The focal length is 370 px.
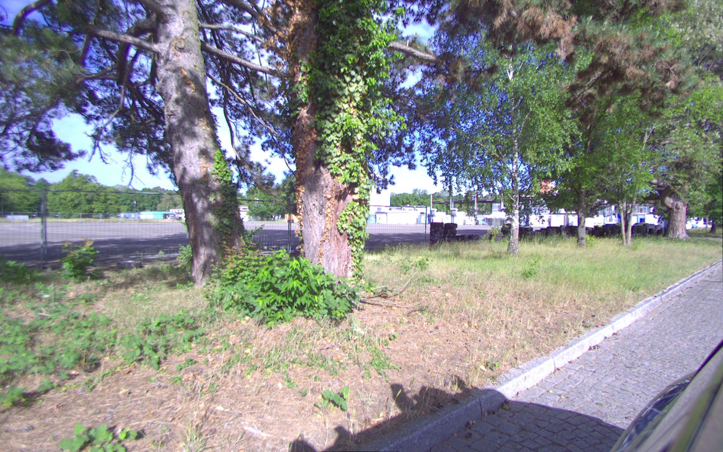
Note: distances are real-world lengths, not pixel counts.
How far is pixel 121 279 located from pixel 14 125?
18.2ft

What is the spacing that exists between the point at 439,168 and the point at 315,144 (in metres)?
9.89

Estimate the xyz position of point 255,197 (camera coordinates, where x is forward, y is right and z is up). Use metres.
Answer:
(11.67, -3.15, 0.72)

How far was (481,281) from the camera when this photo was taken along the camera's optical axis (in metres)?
6.97

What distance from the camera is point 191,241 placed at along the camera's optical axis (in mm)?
5860

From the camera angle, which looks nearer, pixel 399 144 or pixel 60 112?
pixel 60 112

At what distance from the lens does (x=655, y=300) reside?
23.0 ft

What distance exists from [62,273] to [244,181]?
578cm

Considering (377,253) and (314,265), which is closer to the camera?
(314,265)

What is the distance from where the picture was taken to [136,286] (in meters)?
6.60

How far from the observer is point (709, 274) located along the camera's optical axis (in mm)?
11414

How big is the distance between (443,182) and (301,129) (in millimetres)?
9689

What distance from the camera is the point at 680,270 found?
1029 cm

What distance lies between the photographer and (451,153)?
12.1 m

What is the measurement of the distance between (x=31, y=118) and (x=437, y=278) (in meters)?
10.6

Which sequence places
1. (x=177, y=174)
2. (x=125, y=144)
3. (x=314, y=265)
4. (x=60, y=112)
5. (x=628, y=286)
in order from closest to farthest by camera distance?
(x=314, y=265) → (x=177, y=174) → (x=628, y=286) → (x=60, y=112) → (x=125, y=144)

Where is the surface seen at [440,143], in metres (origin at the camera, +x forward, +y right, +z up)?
(13.40, 2.99, 2.69)

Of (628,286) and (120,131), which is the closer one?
(628,286)

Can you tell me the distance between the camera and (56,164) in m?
10.4

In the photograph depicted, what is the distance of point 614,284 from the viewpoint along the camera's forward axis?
23.3 feet

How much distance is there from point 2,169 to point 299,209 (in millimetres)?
9688

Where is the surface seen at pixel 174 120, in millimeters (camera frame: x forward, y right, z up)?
(5874, -2864, 1531)

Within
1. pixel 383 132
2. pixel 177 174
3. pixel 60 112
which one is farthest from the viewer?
pixel 60 112
